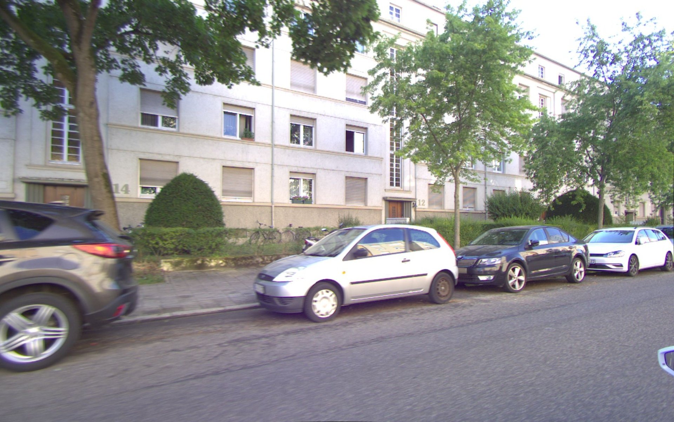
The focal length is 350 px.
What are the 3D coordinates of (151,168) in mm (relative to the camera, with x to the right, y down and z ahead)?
(-8501, -1932, 15600)

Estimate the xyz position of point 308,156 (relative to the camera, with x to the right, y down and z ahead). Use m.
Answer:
(-1.76, -3.07, 19.43)

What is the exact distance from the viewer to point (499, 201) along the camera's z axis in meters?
22.1

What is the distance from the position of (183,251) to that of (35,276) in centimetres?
642

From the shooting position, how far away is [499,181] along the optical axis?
93.3 feet

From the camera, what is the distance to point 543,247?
8.31m

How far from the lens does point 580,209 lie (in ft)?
79.6

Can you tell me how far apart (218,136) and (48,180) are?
6.86 meters

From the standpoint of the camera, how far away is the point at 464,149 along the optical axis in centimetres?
1167

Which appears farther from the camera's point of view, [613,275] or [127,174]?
[127,174]

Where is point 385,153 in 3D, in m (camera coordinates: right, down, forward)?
(3.03, -3.79, 22.67)

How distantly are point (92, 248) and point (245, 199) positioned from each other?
46.5 ft

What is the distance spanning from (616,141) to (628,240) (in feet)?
33.7

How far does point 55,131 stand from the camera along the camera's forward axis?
15.8m

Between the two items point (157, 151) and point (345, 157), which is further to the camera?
point (345, 157)

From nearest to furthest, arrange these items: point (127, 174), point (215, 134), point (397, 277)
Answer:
point (397, 277) → point (127, 174) → point (215, 134)

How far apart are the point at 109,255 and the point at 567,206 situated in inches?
1113

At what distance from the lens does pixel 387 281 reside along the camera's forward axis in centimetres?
576

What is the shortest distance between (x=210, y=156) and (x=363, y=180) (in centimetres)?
916

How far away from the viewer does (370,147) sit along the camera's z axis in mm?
21690

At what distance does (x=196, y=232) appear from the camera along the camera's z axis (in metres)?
11.1

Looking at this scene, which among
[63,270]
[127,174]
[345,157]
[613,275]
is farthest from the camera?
[345,157]
